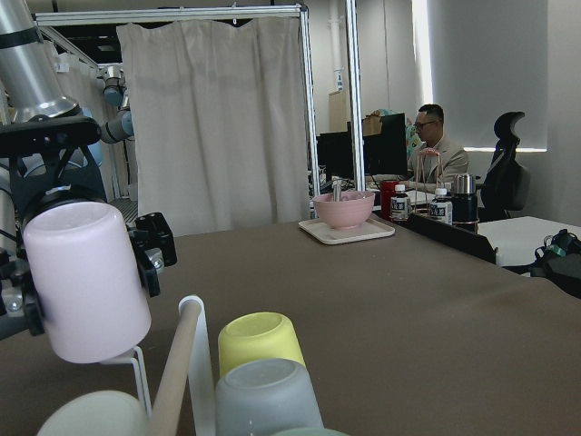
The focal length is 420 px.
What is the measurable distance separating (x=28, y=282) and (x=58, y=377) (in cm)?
36.2

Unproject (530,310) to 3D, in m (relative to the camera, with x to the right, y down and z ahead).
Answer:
(0.371, 0.145, 0.650)

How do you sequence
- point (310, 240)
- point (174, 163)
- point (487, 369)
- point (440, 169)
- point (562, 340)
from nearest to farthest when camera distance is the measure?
1. point (487, 369)
2. point (562, 340)
3. point (310, 240)
4. point (174, 163)
5. point (440, 169)

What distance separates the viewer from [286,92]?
6.493ft

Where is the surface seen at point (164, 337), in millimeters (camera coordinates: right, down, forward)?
(-204, 195, 676)

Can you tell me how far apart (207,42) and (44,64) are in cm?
152.8

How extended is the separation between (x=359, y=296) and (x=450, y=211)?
0.553m

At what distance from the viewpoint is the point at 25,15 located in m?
0.499

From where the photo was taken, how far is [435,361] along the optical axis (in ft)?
1.754

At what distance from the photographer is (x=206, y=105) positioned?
76.26 inches

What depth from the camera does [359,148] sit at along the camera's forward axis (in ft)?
4.855

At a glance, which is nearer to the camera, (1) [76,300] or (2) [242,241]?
(1) [76,300]

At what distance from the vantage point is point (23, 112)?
0.519 m

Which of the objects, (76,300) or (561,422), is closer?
(76,300)

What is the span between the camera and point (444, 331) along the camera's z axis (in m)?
0.612

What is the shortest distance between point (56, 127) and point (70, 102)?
244 mm

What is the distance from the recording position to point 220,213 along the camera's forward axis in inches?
78.90

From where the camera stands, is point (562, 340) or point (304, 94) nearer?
point (562, 340)

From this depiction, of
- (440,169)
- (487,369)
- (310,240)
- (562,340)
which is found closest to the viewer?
(487,369)

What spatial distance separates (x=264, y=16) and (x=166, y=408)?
2.009 metres

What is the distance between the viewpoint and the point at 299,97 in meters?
2.013

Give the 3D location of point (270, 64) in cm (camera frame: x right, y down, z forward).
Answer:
(-9.6, -70.9, 195.2)

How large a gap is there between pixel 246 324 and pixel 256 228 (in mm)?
1108
